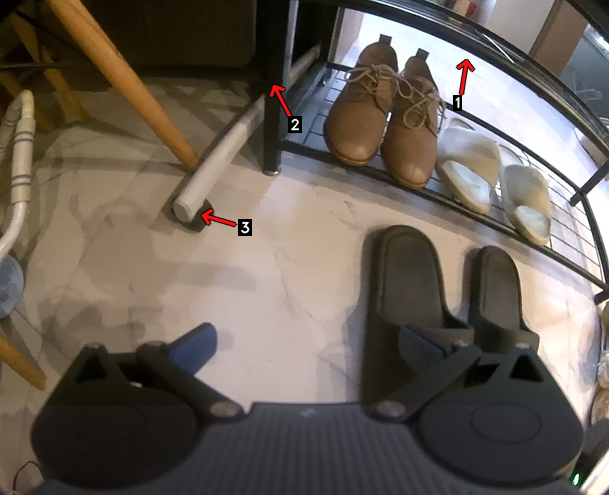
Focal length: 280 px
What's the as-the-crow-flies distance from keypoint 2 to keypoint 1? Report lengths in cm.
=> 122.7 cm.
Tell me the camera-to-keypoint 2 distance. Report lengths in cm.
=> 26.4 cm.
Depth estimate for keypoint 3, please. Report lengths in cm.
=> 31.4 cm.
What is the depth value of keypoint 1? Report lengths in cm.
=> 89.7 cm.
